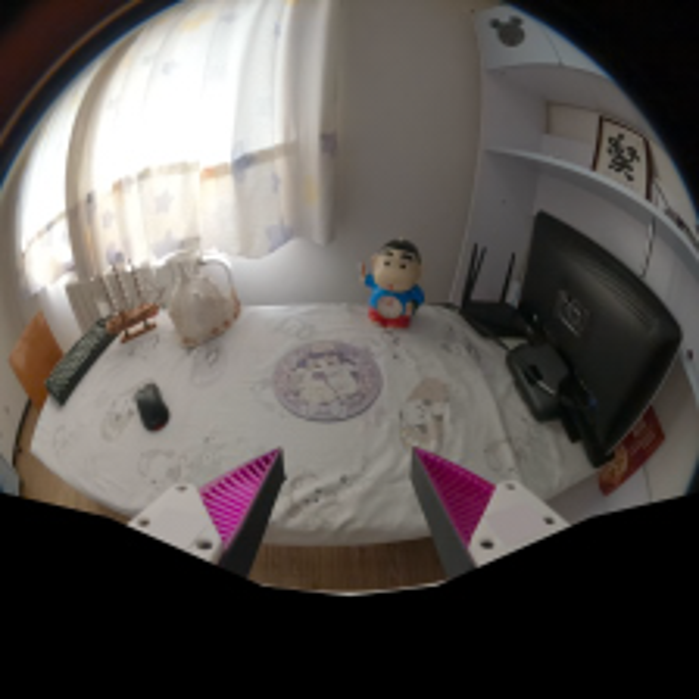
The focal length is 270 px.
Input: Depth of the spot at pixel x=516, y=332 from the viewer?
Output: 72.3 cm
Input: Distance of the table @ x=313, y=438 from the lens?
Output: 45.5 cm
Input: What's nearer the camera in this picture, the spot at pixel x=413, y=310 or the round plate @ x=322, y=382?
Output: The round plate @ x=322, y=382
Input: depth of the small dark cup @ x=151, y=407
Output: 42.6 cm
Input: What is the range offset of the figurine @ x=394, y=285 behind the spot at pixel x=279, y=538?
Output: 28.4 cm
